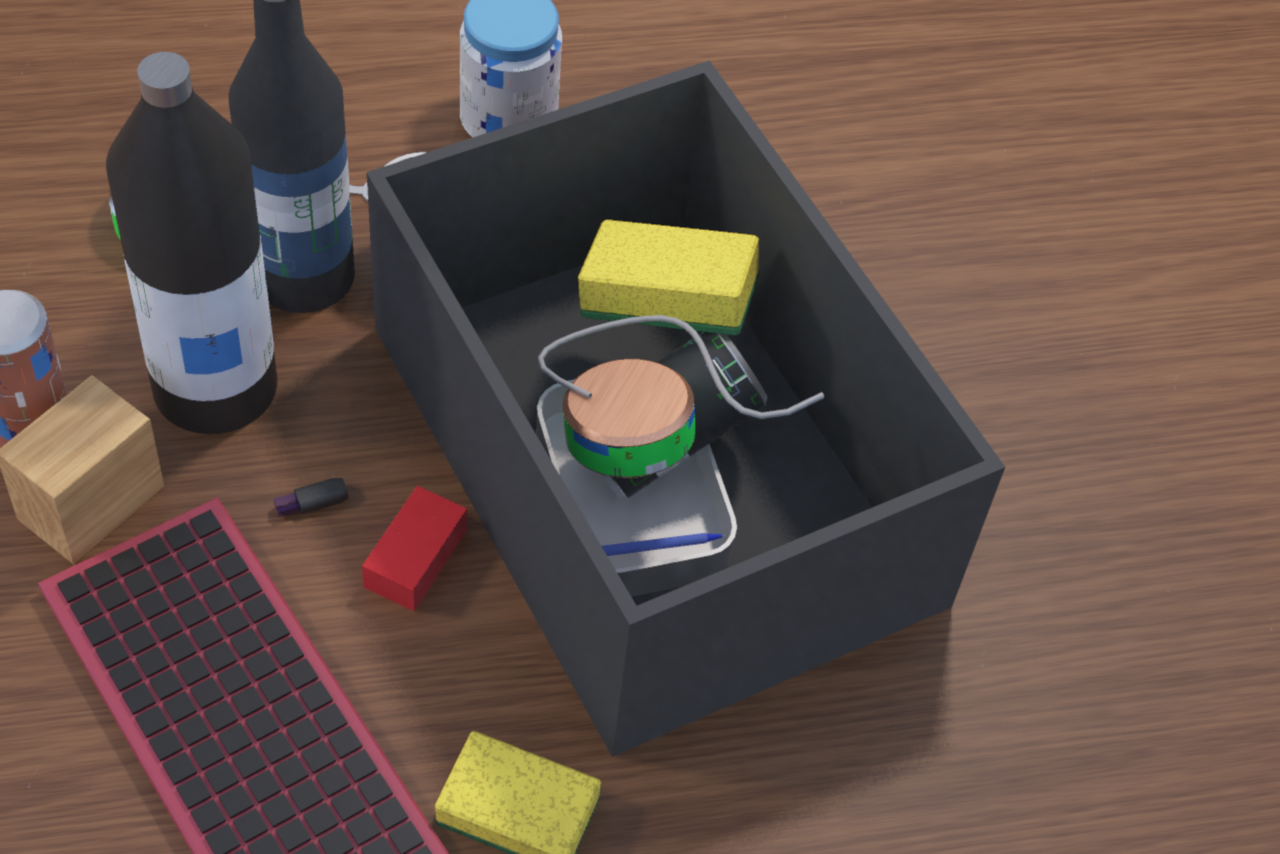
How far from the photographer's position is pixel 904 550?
1.29m

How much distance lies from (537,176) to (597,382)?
0.18 meters

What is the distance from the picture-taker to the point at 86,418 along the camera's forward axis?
134.8cm

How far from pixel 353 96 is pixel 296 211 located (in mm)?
247

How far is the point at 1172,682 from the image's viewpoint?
1.38 meters

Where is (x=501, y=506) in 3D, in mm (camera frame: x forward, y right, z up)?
(1355, -91, -52)

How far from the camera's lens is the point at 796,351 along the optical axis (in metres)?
1.47

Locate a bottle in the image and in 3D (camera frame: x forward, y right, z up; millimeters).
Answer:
[193, 254], at (1288, -278, 107)

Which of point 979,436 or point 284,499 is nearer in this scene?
point 979,436

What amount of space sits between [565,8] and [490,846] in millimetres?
747

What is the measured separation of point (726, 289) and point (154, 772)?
0.48 metres

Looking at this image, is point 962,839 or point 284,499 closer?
point 962,839

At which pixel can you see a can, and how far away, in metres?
[629,418], 1.316 metres

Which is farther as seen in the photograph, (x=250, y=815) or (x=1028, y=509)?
(x=1028, y=509)

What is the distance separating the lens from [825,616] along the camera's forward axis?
4.306 ft

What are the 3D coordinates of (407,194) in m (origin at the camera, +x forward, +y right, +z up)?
(1.392, -0.157, 0.157)

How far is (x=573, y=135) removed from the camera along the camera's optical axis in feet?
4.69

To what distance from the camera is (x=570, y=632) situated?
130.8 cm

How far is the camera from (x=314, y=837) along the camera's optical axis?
1.26 metres
